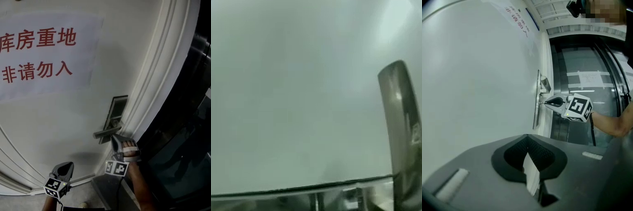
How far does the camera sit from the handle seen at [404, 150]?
Somewhere near 7.6 cm.
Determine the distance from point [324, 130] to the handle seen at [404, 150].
Straight line: 8.1 cm.
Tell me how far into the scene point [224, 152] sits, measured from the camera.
Somewhere near 13.2 cm.
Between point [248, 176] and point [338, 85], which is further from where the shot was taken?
Point [338, 85] lies farther out.
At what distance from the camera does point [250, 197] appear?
That's 11.0 cm.
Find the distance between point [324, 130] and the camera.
The camera is 14.2 cm from point [324, 130].
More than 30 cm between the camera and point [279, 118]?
No.
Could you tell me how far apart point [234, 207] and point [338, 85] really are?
Around 17.4 cm.
